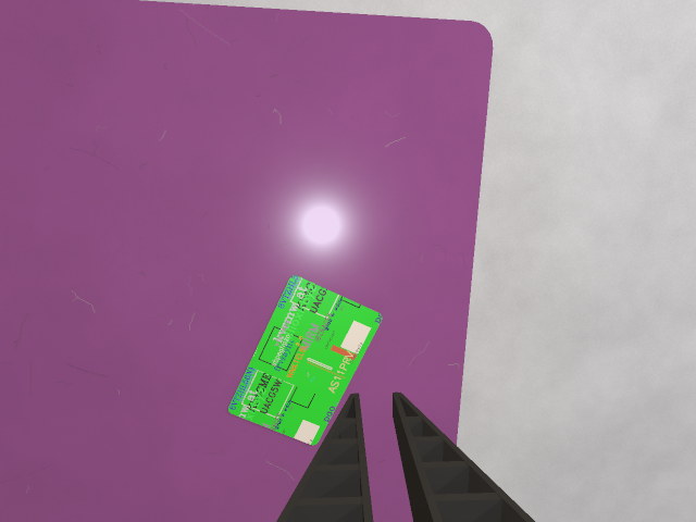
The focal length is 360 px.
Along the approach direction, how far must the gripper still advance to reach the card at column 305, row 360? Around 8.1 cm to go.
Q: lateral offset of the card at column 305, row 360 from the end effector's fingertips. Probably 3.0 cm left.
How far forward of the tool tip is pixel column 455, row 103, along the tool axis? 8.7 cm forward.
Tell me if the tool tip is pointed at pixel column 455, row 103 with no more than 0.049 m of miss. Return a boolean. False
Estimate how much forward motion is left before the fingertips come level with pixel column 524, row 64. Pixel column 524, row 64 is 8.9 cm ahead.
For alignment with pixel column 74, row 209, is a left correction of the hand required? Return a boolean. True
